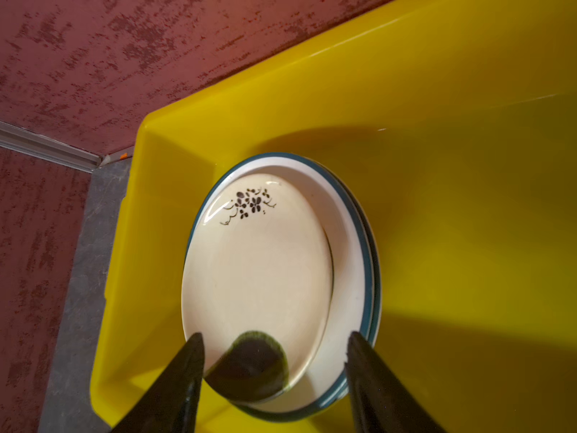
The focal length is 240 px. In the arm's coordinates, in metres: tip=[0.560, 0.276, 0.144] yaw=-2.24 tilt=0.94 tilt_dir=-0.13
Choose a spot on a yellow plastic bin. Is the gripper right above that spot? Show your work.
Yellow plastic bin: at (455, 103)
Spot straight below the gripper: (327, 330)
Error right in the image ~ 0.086 m
Error up in the image ~ 0.133 m
Image right, in the arm's axes = (cos(yaw), sin(yaw)) = (cos(-2.24), sin(-2.24)) = (-0.620, -0.784)
Image up, in the arm's axes = (-sin(yaw), cos(yaw)) = (0.784, -0.620)
Move = error right * image right + error up * image up = 0.086 * (-0.620, -0.784) + 0.133 * (0.784, -0.620) = (0.051, -0.150) m
Target = tip + move = (0.560, 0.276) + (0.051, -0.150) = (0.611, 0.126) m
Length of the move = sqrt(0.051**2 + (-0.150)**2) = 0.158 m
Lined up (within 0.02 m)? 0.158 >= 0.02, so no
